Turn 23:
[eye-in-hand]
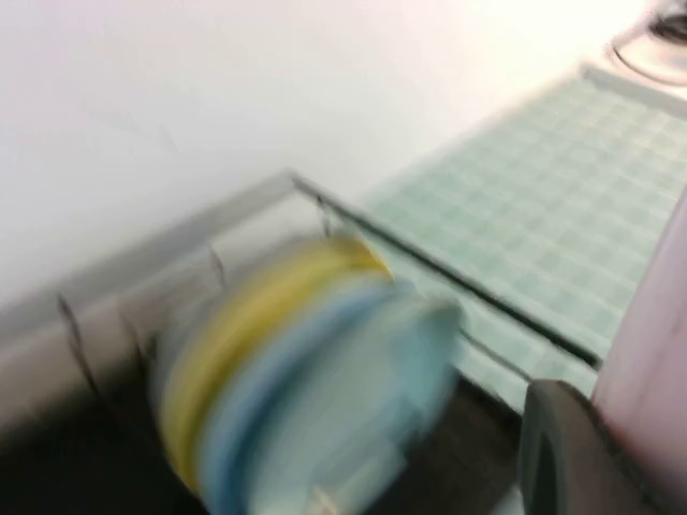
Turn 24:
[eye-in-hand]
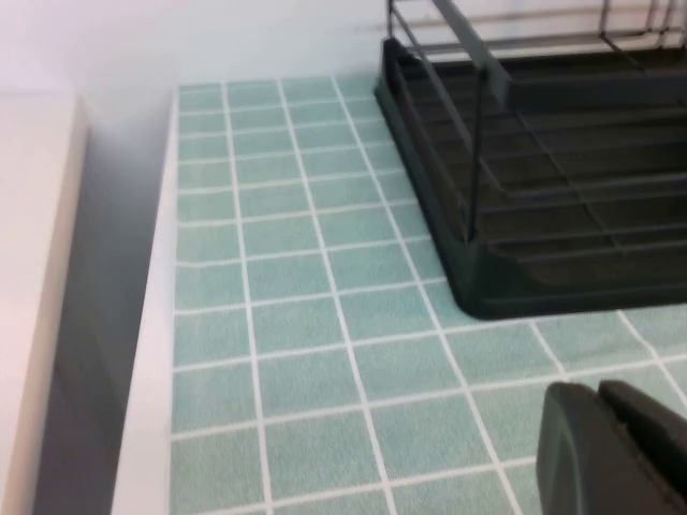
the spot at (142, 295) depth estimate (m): 0.68
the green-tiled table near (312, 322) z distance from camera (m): 0.34
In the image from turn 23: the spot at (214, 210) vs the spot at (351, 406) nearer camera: spot at (351, 406)
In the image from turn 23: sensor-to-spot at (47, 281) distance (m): 0.45
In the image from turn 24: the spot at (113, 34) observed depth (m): 0.53
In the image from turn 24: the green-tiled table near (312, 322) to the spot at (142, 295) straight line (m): 0.39
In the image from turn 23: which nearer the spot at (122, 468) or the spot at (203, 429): spot at (203, 429)
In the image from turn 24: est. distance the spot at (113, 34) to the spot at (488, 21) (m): 0.32
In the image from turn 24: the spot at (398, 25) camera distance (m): 0.55
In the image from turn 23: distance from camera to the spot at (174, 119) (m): 0.47
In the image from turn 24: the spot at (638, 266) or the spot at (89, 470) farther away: spot at (89, 470)
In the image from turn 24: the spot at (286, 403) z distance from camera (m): 0.30
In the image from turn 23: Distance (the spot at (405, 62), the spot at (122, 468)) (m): 0.45
